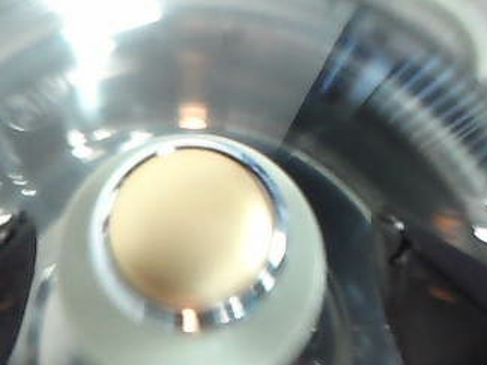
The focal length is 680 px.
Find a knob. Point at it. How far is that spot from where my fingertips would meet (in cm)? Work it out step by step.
Where the fingertips would meet: at (203, 232), depth ~ 13.3 cm
Knob: at (188, 280), depth ~ 15.5 cm
Forward = object depth - fingertip depth = 15.5 - 13.3 = 2.2 cm
Right of the fingertips ~ -0.3 cm
Down from the fingertips ~ 1.5 cm
Distance = sqrt(forward**2 + right**2 + down**2) = sqrt(2.2**2 + (-0.3)**2 + 1.5**2) = 2.7 cm
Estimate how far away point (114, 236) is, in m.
0.159
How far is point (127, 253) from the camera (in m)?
0.158
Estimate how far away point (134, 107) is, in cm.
28.7
